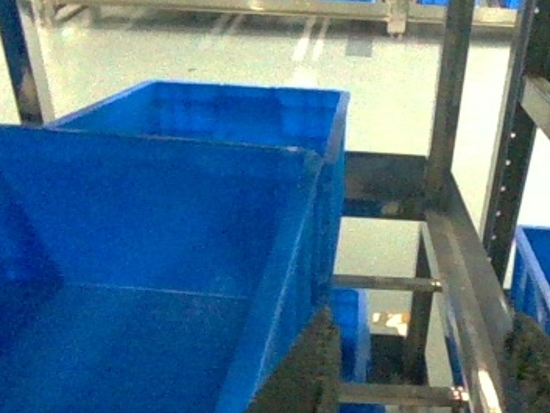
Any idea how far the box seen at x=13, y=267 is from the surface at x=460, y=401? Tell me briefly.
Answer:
It comes to 455 millimeters.
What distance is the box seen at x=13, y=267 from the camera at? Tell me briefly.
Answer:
The depth is 658 millimeters.
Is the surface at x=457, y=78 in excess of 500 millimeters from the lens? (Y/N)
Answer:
Y
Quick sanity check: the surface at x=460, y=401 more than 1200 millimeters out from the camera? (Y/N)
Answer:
N
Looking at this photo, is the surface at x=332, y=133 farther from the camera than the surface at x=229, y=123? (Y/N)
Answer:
N
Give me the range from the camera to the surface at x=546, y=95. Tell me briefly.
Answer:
765 millimeters from the camera.
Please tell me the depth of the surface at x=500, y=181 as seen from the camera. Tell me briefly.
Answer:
The camera is 953 millimeters from the surface at x=500, y=181.
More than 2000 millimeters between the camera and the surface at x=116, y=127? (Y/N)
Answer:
N
